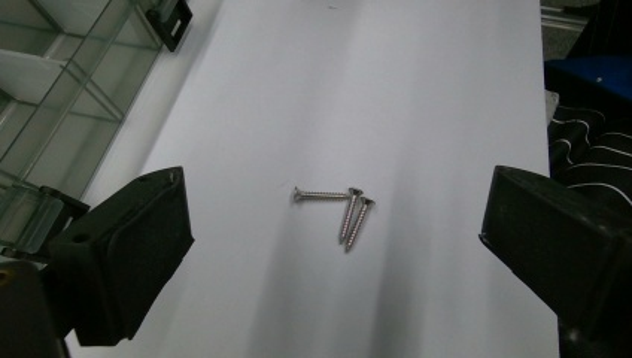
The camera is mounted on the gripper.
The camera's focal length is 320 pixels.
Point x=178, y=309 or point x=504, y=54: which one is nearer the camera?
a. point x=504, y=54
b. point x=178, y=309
b
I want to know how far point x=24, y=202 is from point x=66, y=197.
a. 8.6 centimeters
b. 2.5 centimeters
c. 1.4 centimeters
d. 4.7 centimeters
c
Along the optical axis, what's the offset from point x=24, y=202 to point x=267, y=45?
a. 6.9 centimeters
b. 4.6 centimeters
a
